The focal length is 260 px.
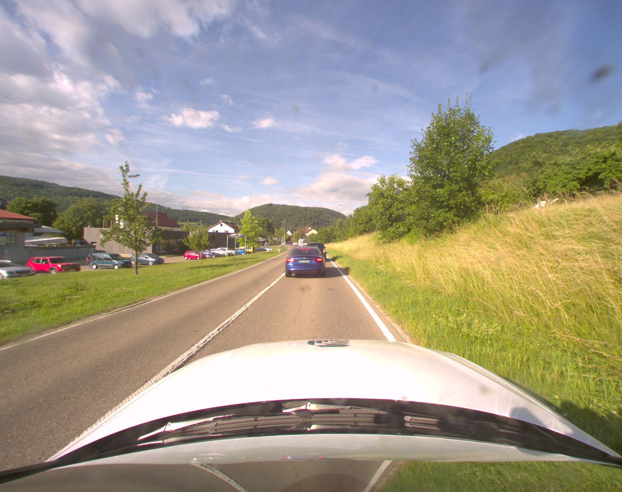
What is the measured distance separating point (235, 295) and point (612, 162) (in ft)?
89.8

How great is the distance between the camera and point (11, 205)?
73011 millimetres

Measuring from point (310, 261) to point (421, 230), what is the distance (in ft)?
35.0

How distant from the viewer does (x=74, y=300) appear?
8594 mm

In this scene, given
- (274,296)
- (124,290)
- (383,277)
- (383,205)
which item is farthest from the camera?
(383,205)

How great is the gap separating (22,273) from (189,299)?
24.3 metres

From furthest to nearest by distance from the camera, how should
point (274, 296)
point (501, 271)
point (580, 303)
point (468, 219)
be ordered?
point (468, 219) > point (274, 296) > point (501, 271) > point (580, 303)

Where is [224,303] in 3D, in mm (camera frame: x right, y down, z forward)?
(-2225, 1469, 6862)

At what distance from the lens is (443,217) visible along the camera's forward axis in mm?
13473

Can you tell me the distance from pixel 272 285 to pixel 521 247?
7993 millimetres

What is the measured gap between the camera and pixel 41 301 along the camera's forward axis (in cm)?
848

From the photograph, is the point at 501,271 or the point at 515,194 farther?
the point at 515,194

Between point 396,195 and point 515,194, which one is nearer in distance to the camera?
point 396,195

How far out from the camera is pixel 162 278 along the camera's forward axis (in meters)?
13.9

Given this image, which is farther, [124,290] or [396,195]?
[396,195]

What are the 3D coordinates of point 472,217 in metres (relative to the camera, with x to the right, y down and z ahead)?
(8.93, -1.53, 13.56)

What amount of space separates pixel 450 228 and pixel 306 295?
440 inches

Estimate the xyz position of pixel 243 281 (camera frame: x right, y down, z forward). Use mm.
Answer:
(-2624, 1403, 10436)

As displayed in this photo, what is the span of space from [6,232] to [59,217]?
41.2 metres

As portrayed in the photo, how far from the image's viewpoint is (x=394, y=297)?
6353mm

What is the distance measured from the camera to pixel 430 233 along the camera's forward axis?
16.7 meters

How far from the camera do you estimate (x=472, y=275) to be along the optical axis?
21.3 ft

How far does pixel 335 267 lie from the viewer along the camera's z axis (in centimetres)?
1584
